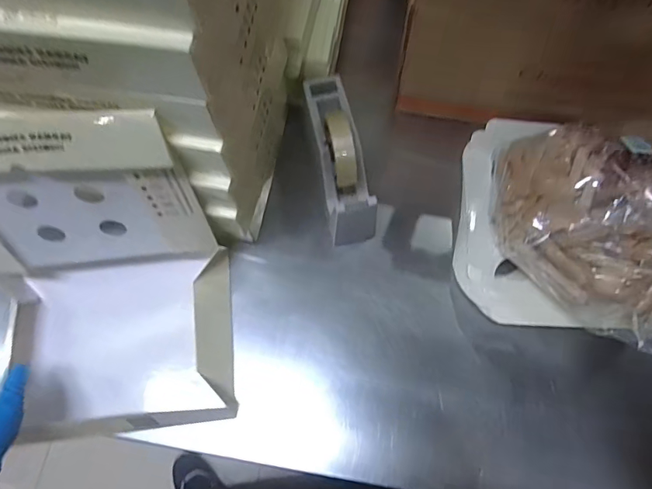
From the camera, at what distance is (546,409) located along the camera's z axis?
0.571m

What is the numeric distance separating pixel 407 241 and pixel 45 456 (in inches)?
50.35

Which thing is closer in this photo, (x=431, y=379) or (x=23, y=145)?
(x=23, y=145)

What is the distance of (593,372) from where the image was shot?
1.886 ft

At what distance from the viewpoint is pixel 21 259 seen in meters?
0.576

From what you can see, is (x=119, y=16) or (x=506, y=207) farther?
(x=506, y=207)

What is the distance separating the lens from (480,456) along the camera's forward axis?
55.0 cm

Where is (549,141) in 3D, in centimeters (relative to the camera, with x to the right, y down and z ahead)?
(28.8, -13.2, 58.9)

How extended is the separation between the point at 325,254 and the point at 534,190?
0.277 m

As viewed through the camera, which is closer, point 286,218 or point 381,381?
point 381,381

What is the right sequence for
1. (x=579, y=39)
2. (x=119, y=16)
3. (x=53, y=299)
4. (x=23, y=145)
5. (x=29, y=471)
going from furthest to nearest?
(x=29, y=471), (x=53, y=299), (x=579, y=39), (x=23, y=145), (x=119, y=16)

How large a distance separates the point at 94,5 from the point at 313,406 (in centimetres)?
48.3

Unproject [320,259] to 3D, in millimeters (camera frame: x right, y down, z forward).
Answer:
(-8, 21, 633)

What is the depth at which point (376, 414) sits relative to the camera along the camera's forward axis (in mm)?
575

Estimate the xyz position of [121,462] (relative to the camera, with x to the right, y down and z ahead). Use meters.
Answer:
(-0.618, 0.658, 1.383)

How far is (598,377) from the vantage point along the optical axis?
57.2 centimetres

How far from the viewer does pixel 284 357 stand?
60.1 cm

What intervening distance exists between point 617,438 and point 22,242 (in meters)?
0.761

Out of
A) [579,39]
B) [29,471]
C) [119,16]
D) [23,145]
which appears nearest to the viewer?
[119,16]

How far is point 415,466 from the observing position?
1.804 feet

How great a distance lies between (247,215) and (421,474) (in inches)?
14.97

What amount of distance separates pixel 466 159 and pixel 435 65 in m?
0.137

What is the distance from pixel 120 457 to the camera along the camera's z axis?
1382 millimetres
